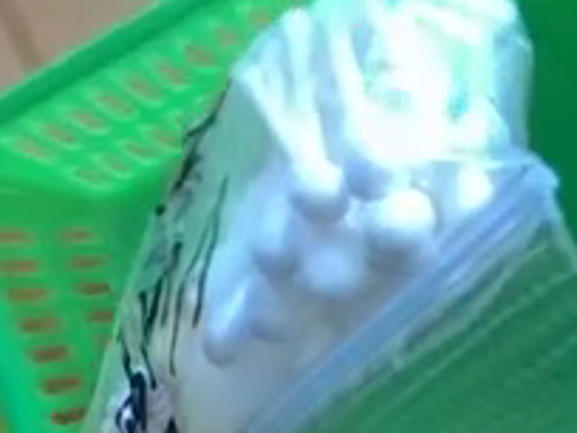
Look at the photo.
The spot at (408, 72) sits 3.7 inches from the camera.
The spot at (521, 315) sits 3.0 inches from the camera.
The spot at (162, 406) sits 3.8 inches from the camera.
The spot at (298, 406) sits 3.1 inches from the camera.
The spot at (422, 159) sits 3.3 inches from the camera.
